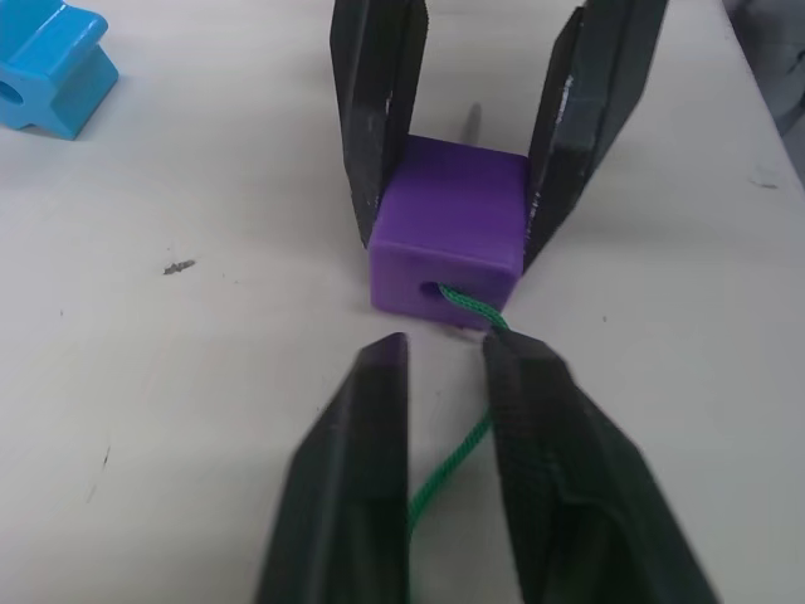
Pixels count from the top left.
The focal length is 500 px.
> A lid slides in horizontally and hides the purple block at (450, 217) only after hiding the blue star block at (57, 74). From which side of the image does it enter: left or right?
left
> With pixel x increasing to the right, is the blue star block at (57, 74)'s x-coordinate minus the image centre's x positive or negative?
negative
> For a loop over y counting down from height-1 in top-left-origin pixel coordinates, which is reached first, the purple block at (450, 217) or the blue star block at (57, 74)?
the purple block
